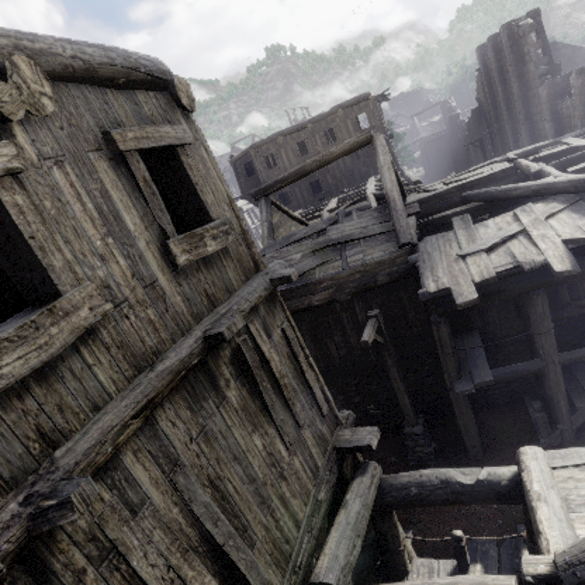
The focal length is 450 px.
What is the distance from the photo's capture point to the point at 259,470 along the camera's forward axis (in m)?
4.91

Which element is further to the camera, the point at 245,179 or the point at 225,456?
the point at 245,179

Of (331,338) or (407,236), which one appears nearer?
(407,236)

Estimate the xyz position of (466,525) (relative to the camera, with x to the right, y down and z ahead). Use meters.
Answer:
(4.13, 5.52, 10.08)

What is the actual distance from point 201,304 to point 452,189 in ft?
50.7

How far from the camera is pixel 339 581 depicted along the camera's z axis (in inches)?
177

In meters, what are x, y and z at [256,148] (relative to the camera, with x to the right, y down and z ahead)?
(-2.41, -9.95, 32.45)

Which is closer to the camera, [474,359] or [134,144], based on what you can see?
[134,144]

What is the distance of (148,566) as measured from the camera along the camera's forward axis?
10.8ft

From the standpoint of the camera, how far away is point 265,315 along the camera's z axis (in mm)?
6041

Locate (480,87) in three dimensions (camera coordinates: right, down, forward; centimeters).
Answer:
(1625, -1749, 3929)

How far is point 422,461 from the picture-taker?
12399 millimetres

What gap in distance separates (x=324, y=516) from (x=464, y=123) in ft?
161

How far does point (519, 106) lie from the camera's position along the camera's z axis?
29.2m

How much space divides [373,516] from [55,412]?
5.49 m

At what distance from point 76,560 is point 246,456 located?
208 cm

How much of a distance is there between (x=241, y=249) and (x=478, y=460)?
9549 millimetres

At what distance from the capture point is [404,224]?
1307cm

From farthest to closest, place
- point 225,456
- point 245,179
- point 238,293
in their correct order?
point 245,179 → point 238,293 → point 225,456

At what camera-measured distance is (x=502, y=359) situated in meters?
13.0

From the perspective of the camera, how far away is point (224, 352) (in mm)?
5016

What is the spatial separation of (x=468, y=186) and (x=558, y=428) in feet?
33.7

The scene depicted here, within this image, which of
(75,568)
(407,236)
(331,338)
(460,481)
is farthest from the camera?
(331,338)
